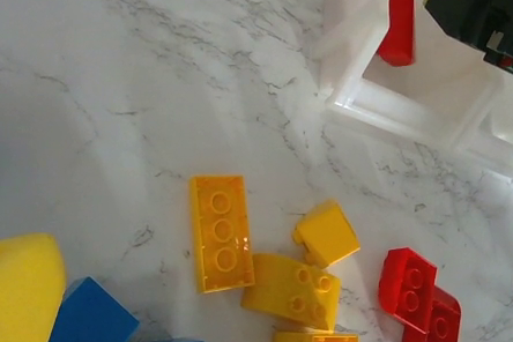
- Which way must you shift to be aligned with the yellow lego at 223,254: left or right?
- left
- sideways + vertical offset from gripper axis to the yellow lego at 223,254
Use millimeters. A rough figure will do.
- left 38 mm, down 120 mm
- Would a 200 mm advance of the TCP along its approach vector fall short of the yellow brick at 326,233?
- no
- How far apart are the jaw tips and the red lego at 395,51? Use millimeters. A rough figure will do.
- ~293 mm
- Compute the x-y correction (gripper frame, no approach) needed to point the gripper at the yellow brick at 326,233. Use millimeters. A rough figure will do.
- right 22 mm, down 129 mm
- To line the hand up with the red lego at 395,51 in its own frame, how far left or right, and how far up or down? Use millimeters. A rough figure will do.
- right 83 mm, down 58 mm
